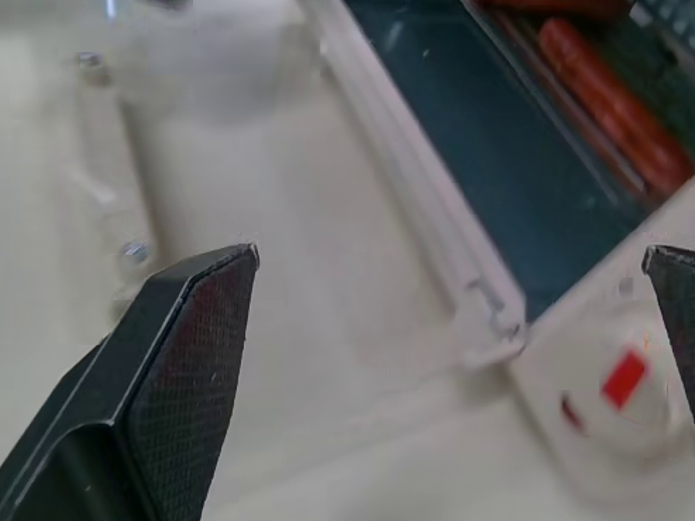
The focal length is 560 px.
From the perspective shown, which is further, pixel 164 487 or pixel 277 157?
pixel 277 157

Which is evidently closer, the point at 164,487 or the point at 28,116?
the point at 164,487

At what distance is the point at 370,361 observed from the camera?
231 millimetres

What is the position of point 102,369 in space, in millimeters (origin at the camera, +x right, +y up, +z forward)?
(-28, -12, 65)

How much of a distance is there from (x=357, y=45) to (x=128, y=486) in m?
0.29

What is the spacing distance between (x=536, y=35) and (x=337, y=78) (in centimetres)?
11.4

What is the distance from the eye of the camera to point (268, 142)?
0.946 ft

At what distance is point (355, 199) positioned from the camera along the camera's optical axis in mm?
279

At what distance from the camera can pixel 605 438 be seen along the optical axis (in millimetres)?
176

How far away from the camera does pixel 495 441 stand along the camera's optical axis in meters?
0.22

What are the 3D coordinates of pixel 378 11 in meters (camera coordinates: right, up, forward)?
(0.020, 0.157, 0.344)

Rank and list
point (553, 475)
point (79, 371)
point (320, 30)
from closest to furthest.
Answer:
point (79, 371), point (553, 475), point (320, 30)

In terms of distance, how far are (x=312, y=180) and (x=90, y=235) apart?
10.5 cm

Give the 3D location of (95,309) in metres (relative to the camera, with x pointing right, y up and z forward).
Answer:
(-0.093, -0.018, 0.209)

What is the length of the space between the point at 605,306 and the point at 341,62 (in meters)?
0.21

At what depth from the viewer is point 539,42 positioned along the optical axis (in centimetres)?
27.8

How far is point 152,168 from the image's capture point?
0.26 meters

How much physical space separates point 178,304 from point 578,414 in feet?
0.49

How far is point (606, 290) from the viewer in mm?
165

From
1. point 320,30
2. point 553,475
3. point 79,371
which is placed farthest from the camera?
point 320,30

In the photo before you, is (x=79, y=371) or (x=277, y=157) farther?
(x=277, y=157)

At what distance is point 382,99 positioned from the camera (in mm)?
288

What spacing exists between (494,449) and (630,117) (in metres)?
0.16
